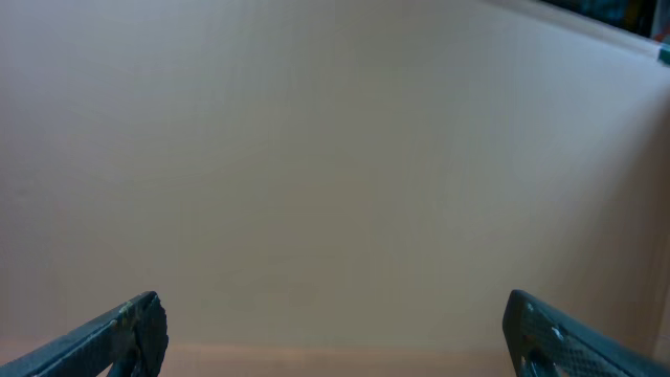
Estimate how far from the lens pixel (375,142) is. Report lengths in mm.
661 millimetres

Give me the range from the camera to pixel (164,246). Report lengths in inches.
23.6 inches

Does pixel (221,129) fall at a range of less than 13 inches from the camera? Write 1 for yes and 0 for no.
0

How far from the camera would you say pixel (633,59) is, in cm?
74.9 centimetres

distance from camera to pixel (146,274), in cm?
59.5 centimetres

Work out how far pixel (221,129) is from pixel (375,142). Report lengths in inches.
11.3 inches

